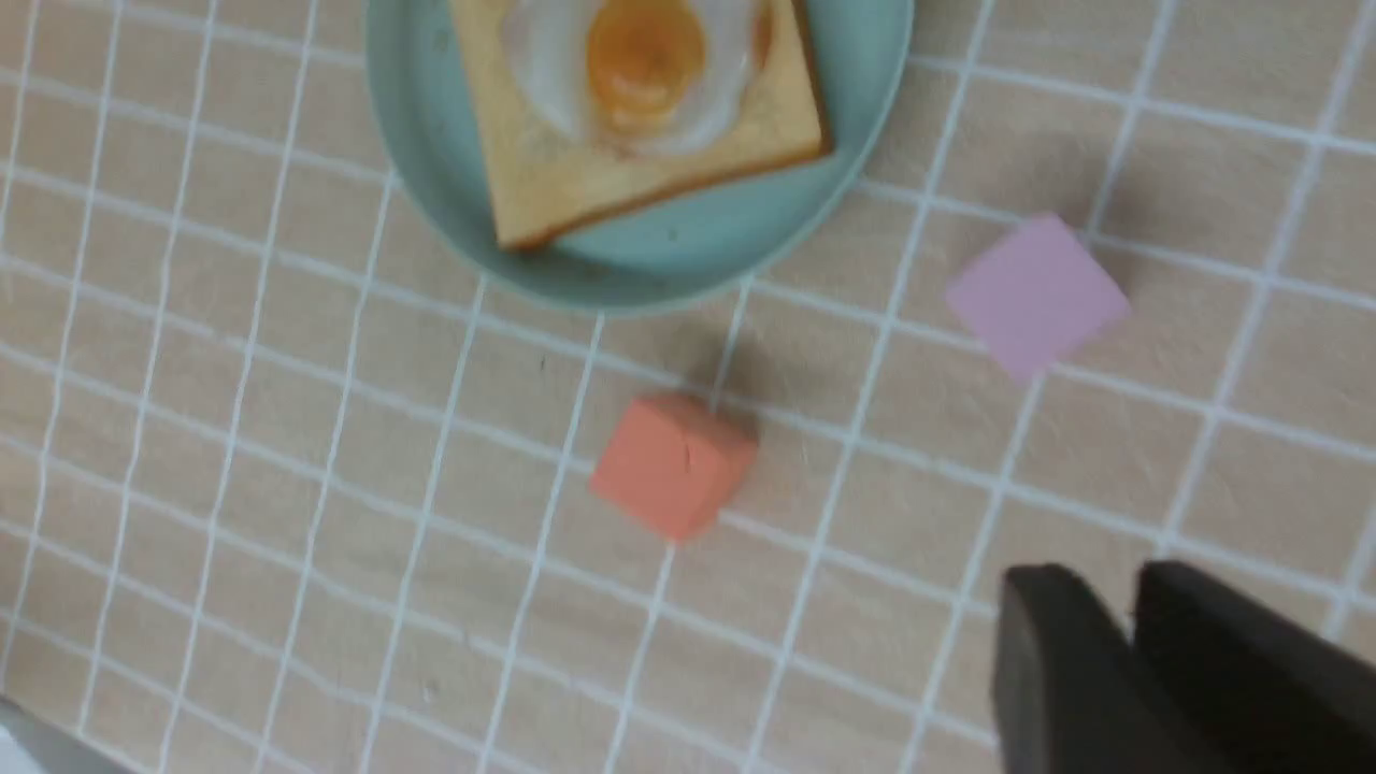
**Question:** From the camera's viewpoint, would 'go left of the orange cube @ (675, 458)' be a good hint for finding the pink cube @ (1034, 297)?
**Answer:** no

**Question:** Measuring in pixels up from the bottom edge of the photo, is the pink cube @ (1034, 297) at a greater height than the orange cube @ (675, 458)?
**Answer:** yes

**Question:** Compared with the pink cube @ (1034, 297), does the orange cube @ (675, 458) have more room between it and the photo's bottom edge?
**Answer:** no

